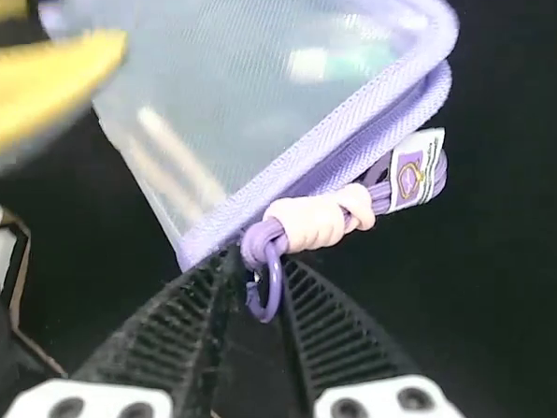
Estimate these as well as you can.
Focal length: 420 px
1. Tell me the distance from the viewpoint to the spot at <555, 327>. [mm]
Its depth is about 298 mm.
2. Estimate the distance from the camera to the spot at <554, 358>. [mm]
It's roughly 299 mm from the lens.
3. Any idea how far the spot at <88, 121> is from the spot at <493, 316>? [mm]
Estimated: 301 mm.
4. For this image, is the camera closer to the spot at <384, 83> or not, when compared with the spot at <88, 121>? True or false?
true
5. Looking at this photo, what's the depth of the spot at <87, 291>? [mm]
That's 279 mm.
